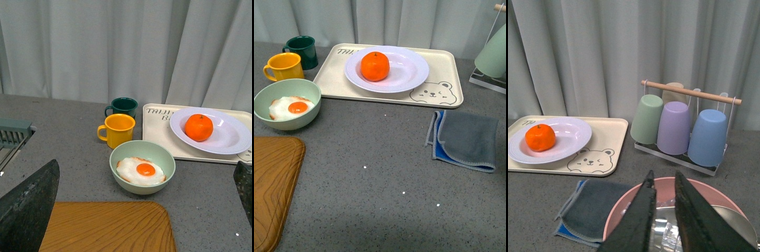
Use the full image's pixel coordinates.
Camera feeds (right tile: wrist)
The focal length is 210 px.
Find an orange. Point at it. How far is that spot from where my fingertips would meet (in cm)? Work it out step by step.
Where the fingertips would meet: at (658, 175), depth: about 10.0 cm
Orange: at (540, 137), depth: about 55.9 cm
Forward = object depth - fingertip depth = 55.9 - 10.0 = 45.9 cm
Right of the fingertips: about -28.1 cm
Down from the fingertips: about 0.1 cm
Straight-line distance = sqrt(forward^2 + right^2 + down^2) = sqrt(45.9^2 + (-28.1)^2 + 0.1^2) = 53.8 cm
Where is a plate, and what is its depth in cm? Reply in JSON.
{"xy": [571, 137], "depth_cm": 64.4}
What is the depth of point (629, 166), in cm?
53.6
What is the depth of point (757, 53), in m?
0.60
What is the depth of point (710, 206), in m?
0.07
